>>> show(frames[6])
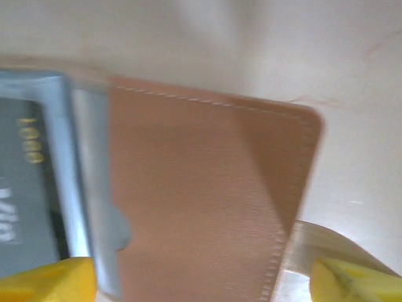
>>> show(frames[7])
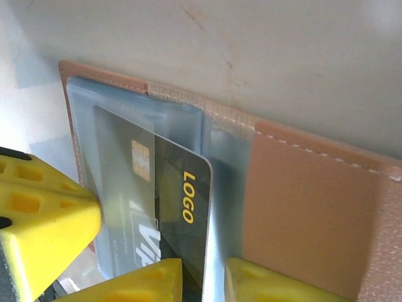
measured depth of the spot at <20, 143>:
24.1 cm
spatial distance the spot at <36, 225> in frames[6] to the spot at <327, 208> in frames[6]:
10.7 cm
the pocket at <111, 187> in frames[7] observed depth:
11.1 cm
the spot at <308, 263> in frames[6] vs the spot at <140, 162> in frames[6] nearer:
The spot at <140, 162> in frames[6]
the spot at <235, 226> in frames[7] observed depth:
8.5 cm
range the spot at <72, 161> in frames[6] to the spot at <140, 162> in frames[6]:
2.4 cm
